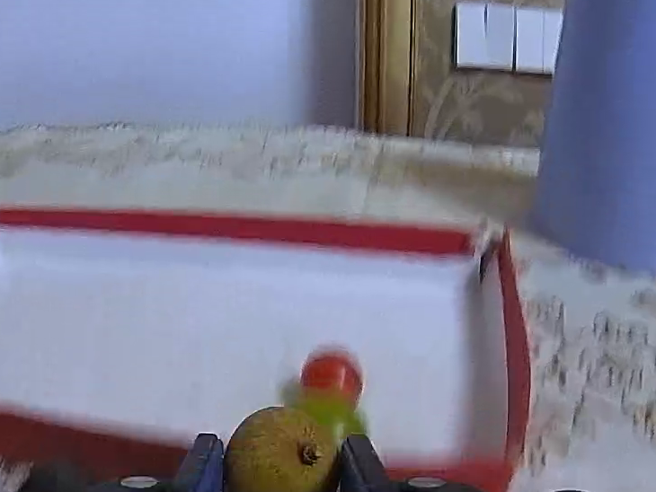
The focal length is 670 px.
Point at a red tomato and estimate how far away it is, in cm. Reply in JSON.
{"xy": [331, 371], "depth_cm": 26.7}
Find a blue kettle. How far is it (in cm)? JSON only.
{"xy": [640, 163], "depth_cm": 37.1}
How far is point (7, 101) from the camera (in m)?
1.02
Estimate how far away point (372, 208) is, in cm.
49.7
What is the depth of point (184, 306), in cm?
35.6
